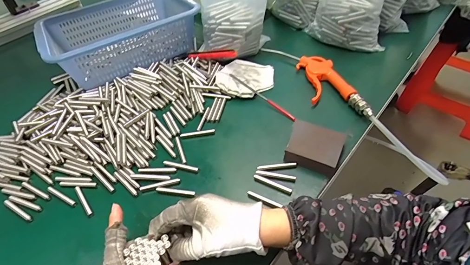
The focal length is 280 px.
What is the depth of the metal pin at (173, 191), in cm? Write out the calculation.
Edges: (155, 189), (195, 193)
Real size ≈ 5.8 cm
Size in the image = sqrt((195 - 155)^2 + (193 - 189)^2) = 40 px
Depth = focal length * real size / size in the image = 280 * 5.8 / 40 = 40.6 cm
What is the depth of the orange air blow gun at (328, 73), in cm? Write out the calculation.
Edges: (315, 56), (367, 117)
Real size ≈ 15.1 cm
Size in the image = sqrt((367 - 315)^2 + (117 - 56)^2) = 80 px
Depth = focal length * real size / size in the image = 280 * 15.1 / 80 = 52.9 cm
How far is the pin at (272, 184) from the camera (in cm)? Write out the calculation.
Edges: (253, 176), (292, 193)
Real size ≈ 6.0 cm
Size in the image = sqrt((292 - 253)^2 + (193 - 176)^2) = 43 px
Depth = focal length * real size / size in the image = 280 * 6.0 / 43 = 39.1 cm
